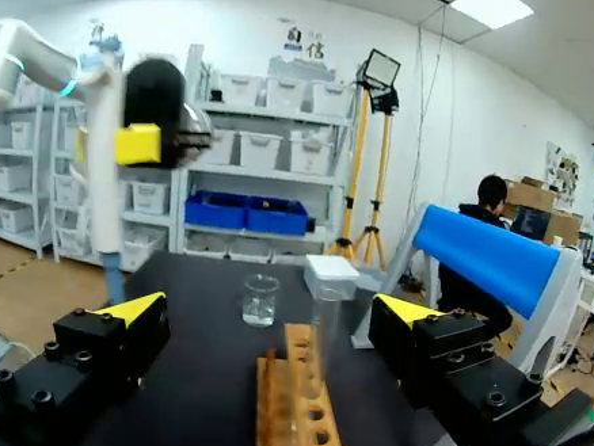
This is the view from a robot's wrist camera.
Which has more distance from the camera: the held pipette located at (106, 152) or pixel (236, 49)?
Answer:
pixel (236, 49)
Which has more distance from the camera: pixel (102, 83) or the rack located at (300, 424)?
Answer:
rack located at (300, 424)
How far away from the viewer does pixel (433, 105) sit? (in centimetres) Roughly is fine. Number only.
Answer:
246
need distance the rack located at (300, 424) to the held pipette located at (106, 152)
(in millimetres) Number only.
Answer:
270
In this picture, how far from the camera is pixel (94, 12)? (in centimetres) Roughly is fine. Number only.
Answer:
177
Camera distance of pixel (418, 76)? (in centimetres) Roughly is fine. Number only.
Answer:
237
